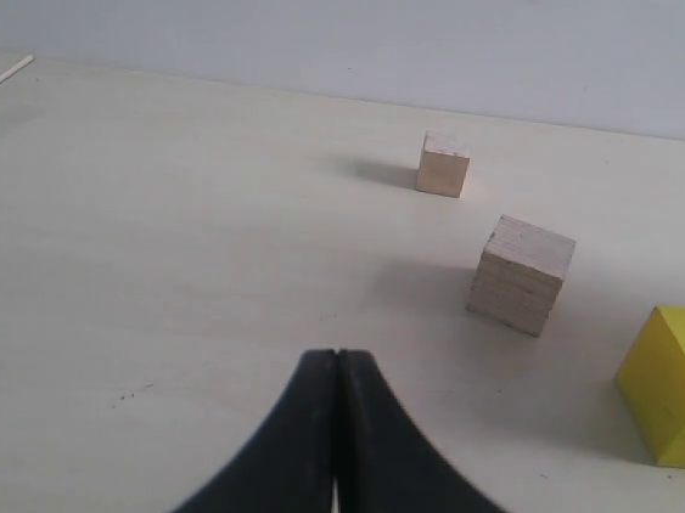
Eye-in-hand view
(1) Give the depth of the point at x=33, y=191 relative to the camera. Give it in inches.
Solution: About 18.1 in.
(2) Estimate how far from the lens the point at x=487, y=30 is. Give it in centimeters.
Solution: 61.1 cm from the camera.
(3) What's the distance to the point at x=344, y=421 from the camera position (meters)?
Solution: About 0.097 m from the camera.
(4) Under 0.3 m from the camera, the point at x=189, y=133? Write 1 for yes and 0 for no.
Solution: 0
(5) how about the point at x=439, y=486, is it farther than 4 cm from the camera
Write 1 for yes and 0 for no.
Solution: 1
